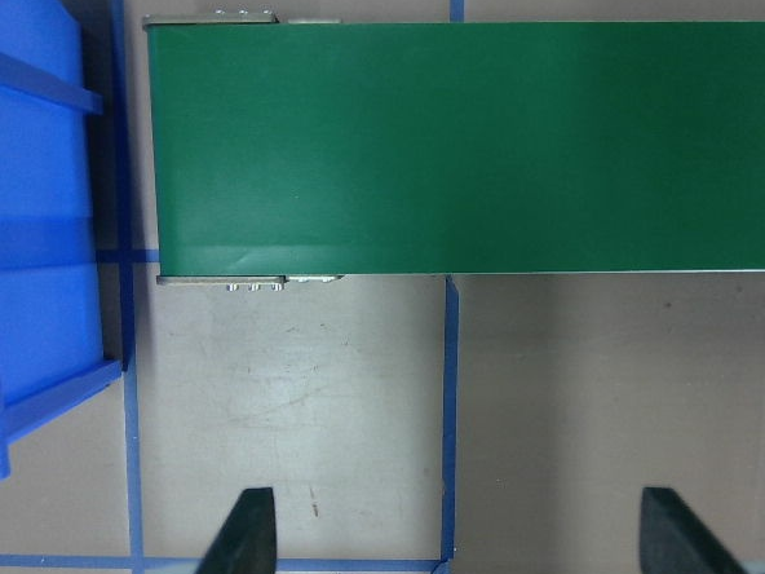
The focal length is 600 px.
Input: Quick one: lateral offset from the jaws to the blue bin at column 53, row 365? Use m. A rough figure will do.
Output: Something like 0.24 m to the left.
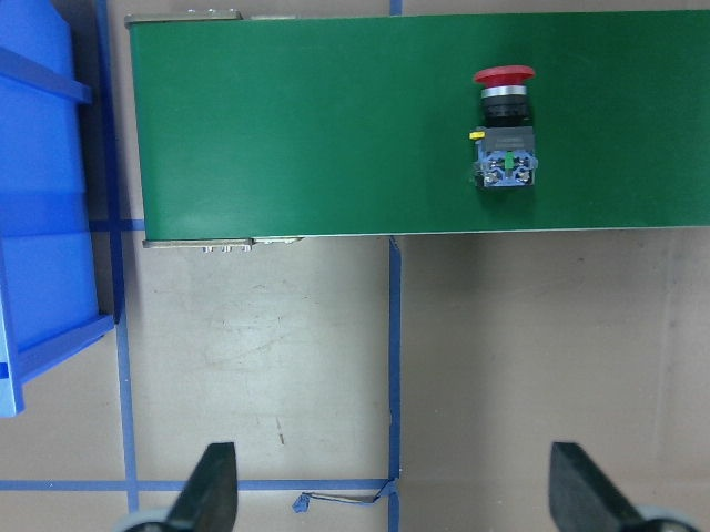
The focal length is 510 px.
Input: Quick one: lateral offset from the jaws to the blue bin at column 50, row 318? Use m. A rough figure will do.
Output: Something like 0.24 m to the left.
